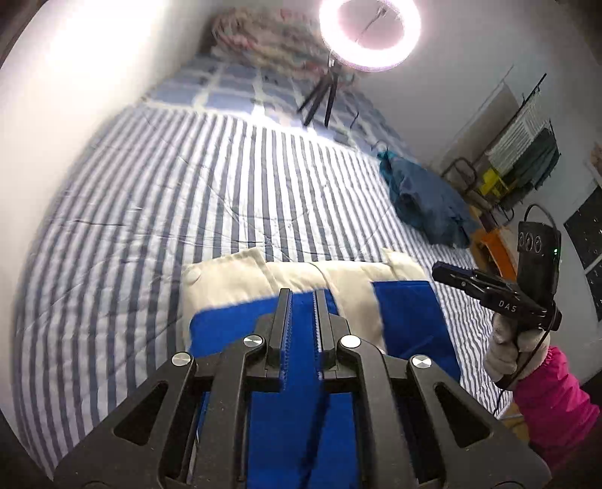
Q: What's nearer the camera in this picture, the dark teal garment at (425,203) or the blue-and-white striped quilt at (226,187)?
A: The blue-and-white striped quilt
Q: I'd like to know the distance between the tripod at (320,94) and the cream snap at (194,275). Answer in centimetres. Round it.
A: 58 cm
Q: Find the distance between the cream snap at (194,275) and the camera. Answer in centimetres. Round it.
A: 20 cm
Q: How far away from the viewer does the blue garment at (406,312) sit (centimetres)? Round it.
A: 24 cm
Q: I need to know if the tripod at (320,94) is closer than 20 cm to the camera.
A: No
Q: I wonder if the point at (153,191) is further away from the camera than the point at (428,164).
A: No
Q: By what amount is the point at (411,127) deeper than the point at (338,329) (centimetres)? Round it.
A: 169 cm
